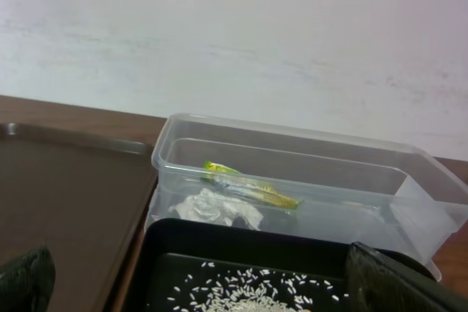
- Robot, how far forward along the gripper's pointing direction is the black tray at pixel (184, 243) from your fingertips?
A: 17.1 centimetres
B: 63.6 centimetres
C: 8.9 centimetres
D: 33.0 centimetres
- A
